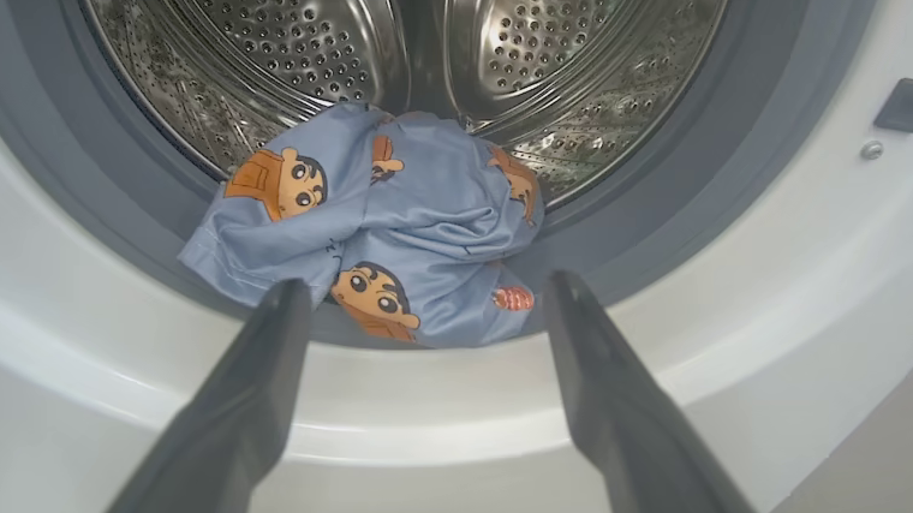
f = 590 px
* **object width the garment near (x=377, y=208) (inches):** 5.4
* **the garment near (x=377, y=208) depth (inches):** 10.5
